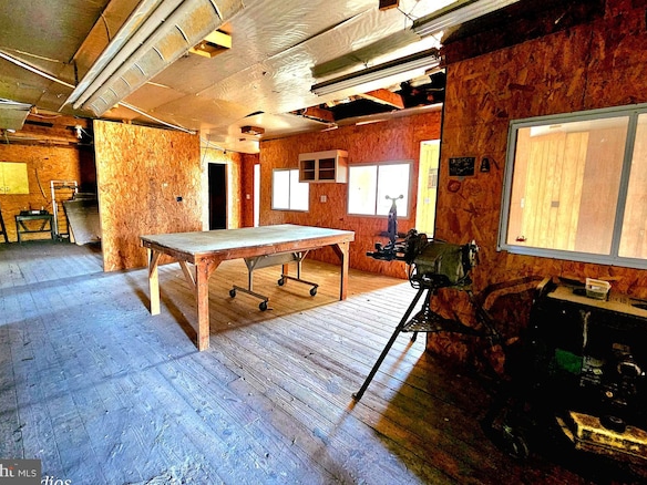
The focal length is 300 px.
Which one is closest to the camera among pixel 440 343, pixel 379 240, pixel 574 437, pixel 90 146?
pixel 574 437

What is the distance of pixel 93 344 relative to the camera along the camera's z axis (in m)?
2.66

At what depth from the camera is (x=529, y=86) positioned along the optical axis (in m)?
2.05

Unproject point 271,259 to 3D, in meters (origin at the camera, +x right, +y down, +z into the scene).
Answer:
(-0.67, 0.22, 3.88)

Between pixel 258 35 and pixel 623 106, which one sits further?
pixel 258 35

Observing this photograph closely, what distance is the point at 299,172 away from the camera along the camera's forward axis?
638 cm

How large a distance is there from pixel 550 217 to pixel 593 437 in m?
1.43

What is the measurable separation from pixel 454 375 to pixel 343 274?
1.91 meters

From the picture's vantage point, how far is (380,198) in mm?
5423

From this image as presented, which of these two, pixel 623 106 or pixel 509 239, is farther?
pixel 509 239

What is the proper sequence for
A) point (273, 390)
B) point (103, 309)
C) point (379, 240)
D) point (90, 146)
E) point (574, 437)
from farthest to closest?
point (90, 146)
point (379, 240)
point (103, 309)
point (273, 390)
point (574, 437)

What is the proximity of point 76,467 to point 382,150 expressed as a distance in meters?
5.19

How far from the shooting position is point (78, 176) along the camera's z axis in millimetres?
8138

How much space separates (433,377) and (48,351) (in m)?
3.19

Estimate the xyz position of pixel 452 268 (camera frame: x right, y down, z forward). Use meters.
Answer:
(0.75, 0.15, 1.79)

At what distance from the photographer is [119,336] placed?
2.83m

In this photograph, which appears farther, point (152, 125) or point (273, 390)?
point (152, 125)

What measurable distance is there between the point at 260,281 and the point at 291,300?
0.98 meters

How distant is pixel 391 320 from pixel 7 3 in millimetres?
3970

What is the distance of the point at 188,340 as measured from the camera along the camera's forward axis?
278 cm

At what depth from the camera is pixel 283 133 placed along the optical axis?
6575mm

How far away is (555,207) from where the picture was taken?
2268mm

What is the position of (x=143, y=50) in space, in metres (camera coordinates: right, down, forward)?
(-1.30, -1.39, 2.15)
